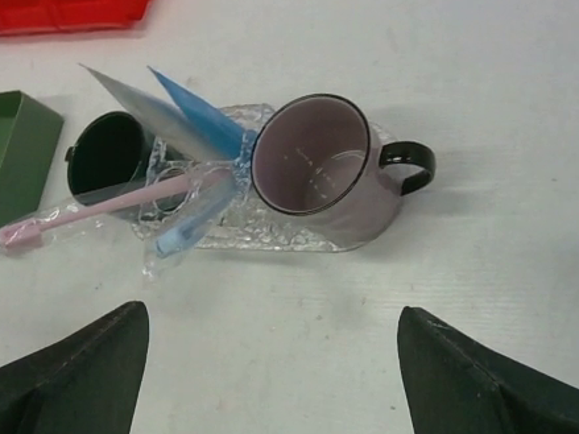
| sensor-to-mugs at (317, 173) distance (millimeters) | 430 |
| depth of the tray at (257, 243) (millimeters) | 454 |
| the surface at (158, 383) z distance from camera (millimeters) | 459 |
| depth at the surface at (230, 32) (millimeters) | 551 |
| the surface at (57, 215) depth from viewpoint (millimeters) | 376 |
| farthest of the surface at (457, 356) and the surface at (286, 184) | surface at (286, 184) |
